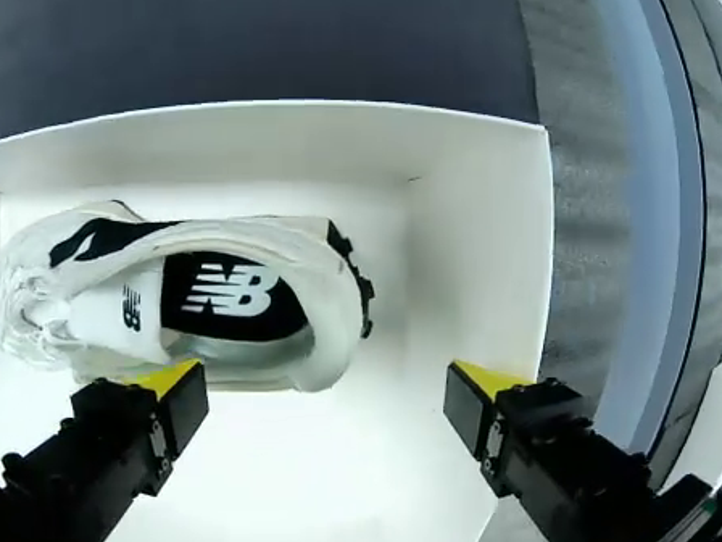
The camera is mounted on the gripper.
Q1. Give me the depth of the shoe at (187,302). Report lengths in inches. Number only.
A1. 6.9

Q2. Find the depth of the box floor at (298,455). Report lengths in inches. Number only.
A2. 9.4

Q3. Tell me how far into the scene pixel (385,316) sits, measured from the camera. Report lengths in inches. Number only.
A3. 9.1

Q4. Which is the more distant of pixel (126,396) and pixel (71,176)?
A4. pixel (71,176)

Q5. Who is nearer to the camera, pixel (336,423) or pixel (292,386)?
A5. pixel (292,386)

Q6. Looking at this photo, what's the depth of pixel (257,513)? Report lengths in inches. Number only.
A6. 9.6

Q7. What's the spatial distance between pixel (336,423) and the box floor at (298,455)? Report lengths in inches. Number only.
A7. 1.7

